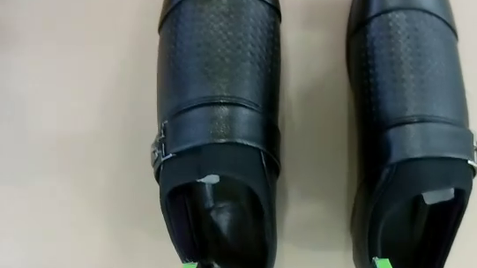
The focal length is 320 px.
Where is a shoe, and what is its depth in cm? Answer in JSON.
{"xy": [216, 147], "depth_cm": 15.8}
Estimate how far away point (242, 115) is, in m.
0.164
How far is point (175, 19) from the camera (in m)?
0.177
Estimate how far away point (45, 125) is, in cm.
23.7
